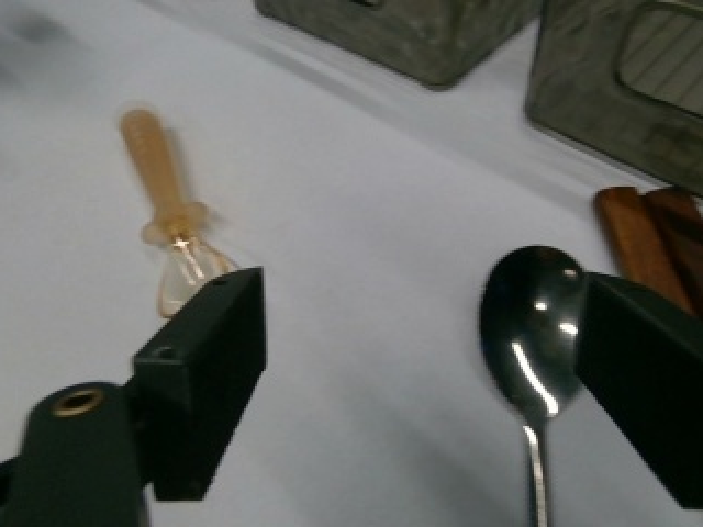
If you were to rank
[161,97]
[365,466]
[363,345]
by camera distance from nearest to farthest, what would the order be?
[365,466] < [363,345] < [161,97]

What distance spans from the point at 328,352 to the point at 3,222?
16.7 centimetres

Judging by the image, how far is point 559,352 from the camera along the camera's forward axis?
5.30 inches

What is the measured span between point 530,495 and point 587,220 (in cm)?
9.9

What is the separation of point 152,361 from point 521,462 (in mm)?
106

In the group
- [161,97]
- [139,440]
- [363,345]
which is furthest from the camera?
[161,97]

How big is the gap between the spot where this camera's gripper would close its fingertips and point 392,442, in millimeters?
51

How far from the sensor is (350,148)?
0.211m

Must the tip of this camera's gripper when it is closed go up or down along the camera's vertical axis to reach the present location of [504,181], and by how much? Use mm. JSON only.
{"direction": "up", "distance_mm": 41}

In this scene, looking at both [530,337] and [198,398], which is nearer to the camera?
[198,398]

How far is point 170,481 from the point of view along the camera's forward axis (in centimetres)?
6.8

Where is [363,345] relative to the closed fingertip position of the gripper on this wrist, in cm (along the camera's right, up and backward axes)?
(-1.0, -1.8, -4.5)

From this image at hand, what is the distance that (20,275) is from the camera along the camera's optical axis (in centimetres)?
19.8

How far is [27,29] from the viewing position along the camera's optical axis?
0.324 metres

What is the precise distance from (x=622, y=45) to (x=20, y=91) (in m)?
0.309

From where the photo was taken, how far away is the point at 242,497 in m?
0.136

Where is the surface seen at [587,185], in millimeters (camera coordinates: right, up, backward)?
(92, 30, -181)

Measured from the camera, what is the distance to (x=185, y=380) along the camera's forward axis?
0.065 m

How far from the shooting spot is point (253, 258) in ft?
0.607

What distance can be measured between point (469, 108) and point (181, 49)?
17.4 cm

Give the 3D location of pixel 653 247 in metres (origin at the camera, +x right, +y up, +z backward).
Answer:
(0.099, 0.005, -0.152)

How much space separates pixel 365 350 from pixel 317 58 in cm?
17.0

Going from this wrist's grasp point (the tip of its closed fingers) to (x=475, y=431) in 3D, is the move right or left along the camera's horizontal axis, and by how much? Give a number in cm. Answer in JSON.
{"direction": "right", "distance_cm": 2.2}

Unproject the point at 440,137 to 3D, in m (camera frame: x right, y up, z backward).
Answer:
(0.039, 0.055, -0.207)

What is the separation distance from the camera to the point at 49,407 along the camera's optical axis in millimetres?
63

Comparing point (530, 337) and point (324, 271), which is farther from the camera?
point (324, 271)

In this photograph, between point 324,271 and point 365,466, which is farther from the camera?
point 324,271
